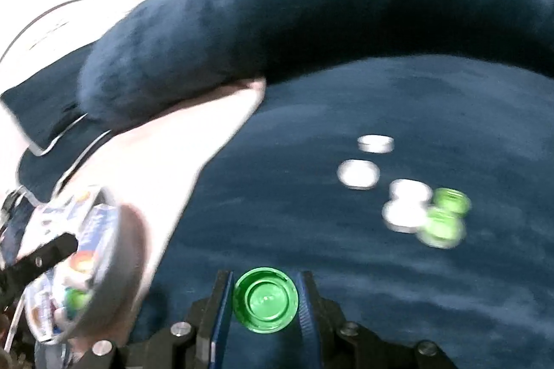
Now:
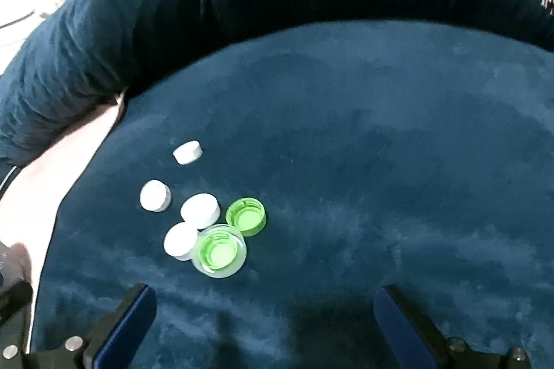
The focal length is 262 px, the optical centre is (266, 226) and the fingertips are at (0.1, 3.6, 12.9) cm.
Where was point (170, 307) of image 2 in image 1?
[386, 275]
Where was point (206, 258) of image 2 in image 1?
[430, 232]
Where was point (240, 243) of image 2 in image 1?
[457, 223]
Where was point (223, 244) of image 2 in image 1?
[442, 222]
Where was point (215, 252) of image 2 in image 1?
[437, 228]
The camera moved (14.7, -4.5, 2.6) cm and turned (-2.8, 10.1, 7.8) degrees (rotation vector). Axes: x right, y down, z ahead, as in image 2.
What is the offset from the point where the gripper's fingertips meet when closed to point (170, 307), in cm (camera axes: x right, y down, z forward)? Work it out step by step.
In image 1: (386, 275)
Lens distortion: too large to triangulate
Estimated depth ~ 18.8 cm
Right of the camera ~ -7.5 cm
Down from the camera ~ 6.4 cm
From the fingertips = (right, down, depth) - fingertips = (-7.5, 6.4, 18.8) - (0.1, 3.6, 12.9) = (-7.6, 2.8, 5.9) cm
Between the fingers? no
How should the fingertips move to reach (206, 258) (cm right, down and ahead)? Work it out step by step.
In image 1: (430, 232)
Lens distortion: too large to triangulate
Estimated depth ~ 18.5 cm
Right of the camera = (x - centre x) * depth / focal length = (206 - 266) * 18.5 / 262 = -4.2 cm
Down from the camera = (y - centre y) * depth / focal length = (258 - 226) * 18.5 / 262 = 2.3 cm
From the fingertips = (right, down, depth) - fingertips = (-4.2, 2.3, 18.5) - (0.1, 3.6, 12.9) = (-4.3, -1.3, 5.6) cm
Between the fingers? no
